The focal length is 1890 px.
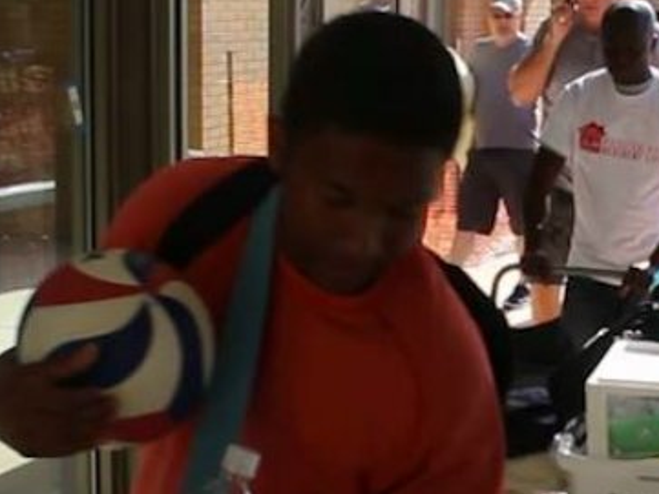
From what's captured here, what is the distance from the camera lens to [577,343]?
5.88 m

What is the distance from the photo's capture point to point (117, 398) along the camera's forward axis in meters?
2.01

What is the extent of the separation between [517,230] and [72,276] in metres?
6.20

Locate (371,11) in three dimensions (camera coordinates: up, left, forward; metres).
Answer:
(0.27, -0.05, 2.22)

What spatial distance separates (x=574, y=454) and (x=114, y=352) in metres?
2.71

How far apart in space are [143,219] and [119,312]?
234 mm

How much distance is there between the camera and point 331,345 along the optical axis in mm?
2026

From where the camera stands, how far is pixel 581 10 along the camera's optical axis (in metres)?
8.02

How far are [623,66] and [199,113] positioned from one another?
145cm

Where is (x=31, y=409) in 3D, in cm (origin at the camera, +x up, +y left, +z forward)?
(-17, 32, 203)

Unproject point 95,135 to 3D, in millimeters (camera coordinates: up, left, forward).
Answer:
(333, 702, 5756)

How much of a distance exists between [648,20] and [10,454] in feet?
8.46

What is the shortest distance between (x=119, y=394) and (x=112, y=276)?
136 millimetres

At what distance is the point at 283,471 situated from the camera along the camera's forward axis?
6.73ft

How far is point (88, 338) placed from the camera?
201 cm

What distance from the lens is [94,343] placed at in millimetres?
2003

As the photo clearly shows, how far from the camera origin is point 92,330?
79.2 inches

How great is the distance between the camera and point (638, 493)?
14.7 ft
